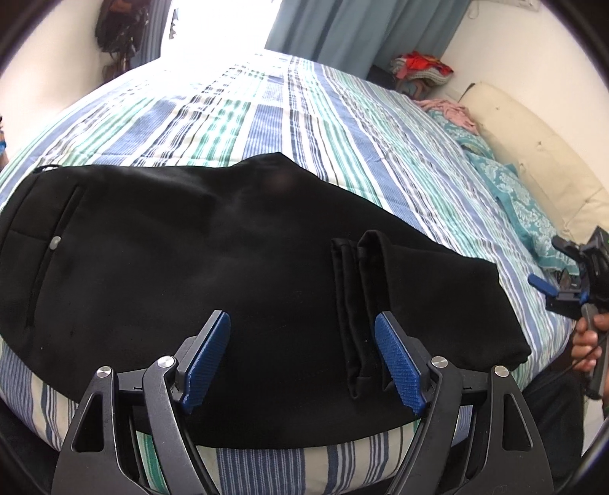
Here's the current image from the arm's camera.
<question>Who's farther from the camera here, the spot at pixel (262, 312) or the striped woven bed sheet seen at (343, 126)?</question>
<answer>The striped woven bed sheet seen at (343, 126)</answer>
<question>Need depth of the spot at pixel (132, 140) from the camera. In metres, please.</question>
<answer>0.252 metres</answer>
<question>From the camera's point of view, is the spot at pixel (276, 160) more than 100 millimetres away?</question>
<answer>Yep</answer>
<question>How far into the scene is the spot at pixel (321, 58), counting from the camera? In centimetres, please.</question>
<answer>168.3 centimetres</answer>
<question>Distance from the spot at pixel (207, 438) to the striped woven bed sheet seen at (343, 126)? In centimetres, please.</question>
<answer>57.4 centimetres</answer>
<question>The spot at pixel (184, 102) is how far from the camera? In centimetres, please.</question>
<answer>34.7 centimetres</answer>
